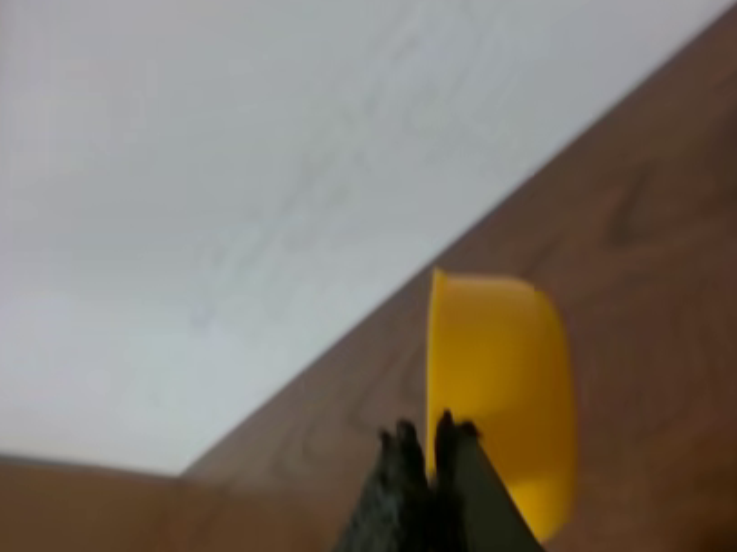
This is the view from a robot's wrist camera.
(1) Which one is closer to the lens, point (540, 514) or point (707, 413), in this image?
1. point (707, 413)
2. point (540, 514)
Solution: 2. point (540, 514)
